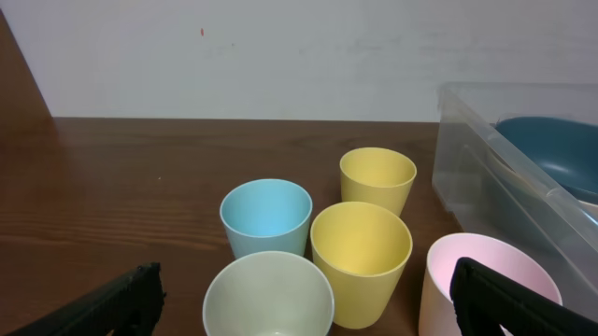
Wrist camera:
Would a rule saying the gripper must be to the right of the pink cup located at (484, 248), in the camera's view, be satisfied?
[a] no
[b] yes
=> [a] no
Scanning the gripper left-to-right across the camera view, does it line up with the pink cup located at (484, 248) after or before crossing where it is now?
[a] before
[b] after
=> [b] after
